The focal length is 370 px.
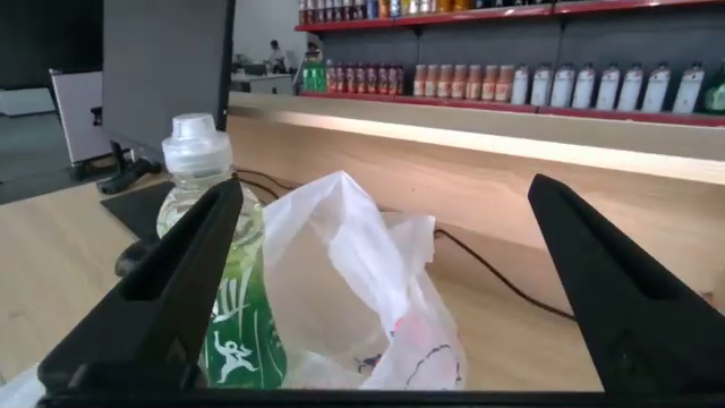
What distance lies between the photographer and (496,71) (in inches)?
68.36

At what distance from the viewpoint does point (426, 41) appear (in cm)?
201.3

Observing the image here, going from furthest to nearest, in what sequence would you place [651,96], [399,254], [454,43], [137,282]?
[454,43], [651,96], [399,254], [137,282]

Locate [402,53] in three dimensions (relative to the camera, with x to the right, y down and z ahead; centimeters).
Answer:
(24.0, -86.1, 211.1)

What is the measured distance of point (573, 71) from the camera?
1.57 metres

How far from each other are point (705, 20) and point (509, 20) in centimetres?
70.8

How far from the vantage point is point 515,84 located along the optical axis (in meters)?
1.68

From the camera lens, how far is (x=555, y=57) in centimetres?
168.7

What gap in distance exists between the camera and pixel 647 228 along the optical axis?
34.9 cm

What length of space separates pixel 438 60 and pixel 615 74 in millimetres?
850

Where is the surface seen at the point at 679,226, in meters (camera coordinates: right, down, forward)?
(0.287, 0.020, 0.331)

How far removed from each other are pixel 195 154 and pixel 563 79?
5.713ft

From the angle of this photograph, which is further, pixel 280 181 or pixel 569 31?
pixel 569 31

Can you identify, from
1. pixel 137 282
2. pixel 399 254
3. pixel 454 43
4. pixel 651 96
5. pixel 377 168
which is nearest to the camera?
pixel 137 282

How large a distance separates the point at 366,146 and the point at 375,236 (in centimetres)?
26.8

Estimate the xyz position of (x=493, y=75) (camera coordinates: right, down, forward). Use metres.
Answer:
(0.626, -0.608, 1.739)

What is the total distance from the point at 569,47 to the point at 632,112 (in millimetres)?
429

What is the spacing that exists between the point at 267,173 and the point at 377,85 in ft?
4.78

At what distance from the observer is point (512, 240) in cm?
44.8

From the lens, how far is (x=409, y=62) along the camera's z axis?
2110 millimetres

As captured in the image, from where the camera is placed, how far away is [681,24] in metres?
1.39

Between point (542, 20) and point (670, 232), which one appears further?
point (542, 20)

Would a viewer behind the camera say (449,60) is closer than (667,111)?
No
